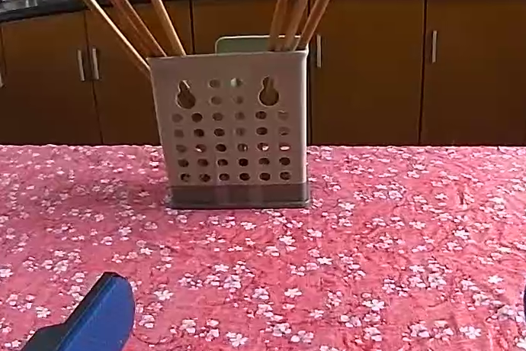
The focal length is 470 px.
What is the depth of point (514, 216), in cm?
41.3
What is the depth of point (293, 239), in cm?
38.3
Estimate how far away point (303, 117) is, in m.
0.398
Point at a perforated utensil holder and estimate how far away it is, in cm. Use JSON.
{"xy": [231, 109], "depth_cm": 38.9}
